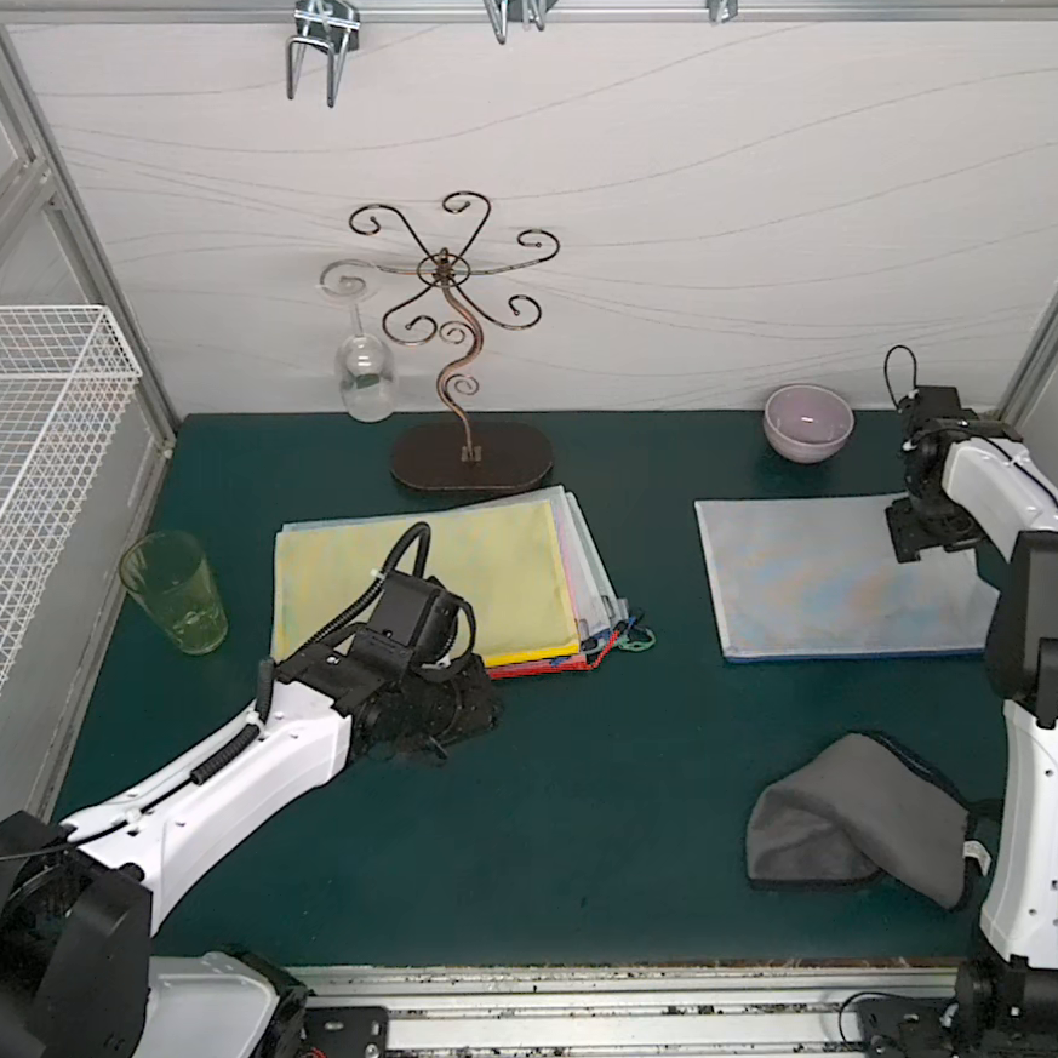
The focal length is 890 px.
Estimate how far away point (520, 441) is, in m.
1.192
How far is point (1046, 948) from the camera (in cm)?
65.5
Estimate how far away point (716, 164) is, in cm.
97.8
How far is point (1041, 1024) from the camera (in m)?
0.659
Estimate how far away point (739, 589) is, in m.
1.074
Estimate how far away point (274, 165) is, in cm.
98.0
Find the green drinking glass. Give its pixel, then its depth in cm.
(167, 577), 96.1 cm
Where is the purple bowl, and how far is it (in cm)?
(805, 423), 120.3 cm
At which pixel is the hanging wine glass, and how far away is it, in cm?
(365, 362), 97.0 cm
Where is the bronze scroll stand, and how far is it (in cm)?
(435, 461), 117.3 cm
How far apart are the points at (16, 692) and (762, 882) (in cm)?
65.7
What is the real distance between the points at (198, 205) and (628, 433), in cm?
59.1
